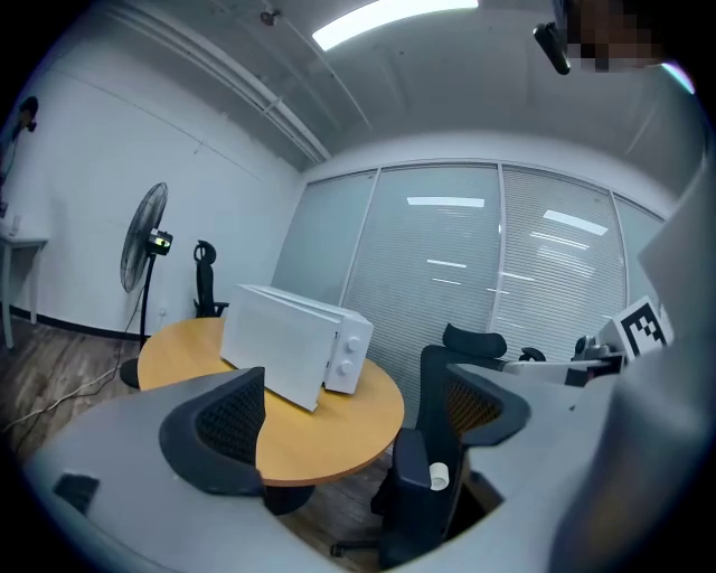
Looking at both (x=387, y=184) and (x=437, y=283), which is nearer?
(x=437, y=283)

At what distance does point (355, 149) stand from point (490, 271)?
2047mm

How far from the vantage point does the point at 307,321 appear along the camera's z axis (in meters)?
0.392

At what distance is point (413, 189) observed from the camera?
131.1 centimetres

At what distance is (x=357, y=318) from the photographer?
555 mm

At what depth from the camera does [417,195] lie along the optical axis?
1282 mm

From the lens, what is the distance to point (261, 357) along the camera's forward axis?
40.6 centimetres

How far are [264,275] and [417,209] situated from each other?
1904mm

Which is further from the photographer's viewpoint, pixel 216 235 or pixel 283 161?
pixel 283 161

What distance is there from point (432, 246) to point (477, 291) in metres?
0.438

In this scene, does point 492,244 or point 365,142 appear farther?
point 365,142

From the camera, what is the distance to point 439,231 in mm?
1147

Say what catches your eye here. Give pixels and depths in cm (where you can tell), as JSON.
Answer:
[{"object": "microwave", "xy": [297, 341], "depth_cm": 39.2}, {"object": "cup", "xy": [439, 476]}]

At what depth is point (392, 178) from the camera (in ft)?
4.729

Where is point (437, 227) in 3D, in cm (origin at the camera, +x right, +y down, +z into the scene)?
(60.2, -42.9, 115.5)

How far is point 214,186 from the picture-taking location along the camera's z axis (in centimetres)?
134.8

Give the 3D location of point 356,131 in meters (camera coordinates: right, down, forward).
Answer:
(-0.013, -2.150, 1.879)

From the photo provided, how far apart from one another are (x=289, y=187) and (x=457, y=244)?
2.269 m
